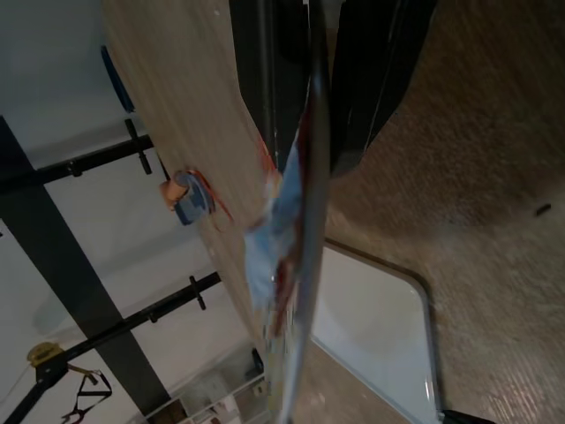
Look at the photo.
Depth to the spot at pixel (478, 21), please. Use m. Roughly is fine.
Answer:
~0.11 metres
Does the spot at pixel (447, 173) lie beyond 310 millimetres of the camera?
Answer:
no
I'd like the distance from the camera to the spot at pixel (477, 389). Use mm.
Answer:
~194 millimetres
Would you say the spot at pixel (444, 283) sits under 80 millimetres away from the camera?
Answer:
no
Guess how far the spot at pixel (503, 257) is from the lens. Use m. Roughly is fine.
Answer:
~0.15 metres
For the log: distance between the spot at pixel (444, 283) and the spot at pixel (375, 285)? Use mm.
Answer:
~51 millimetres
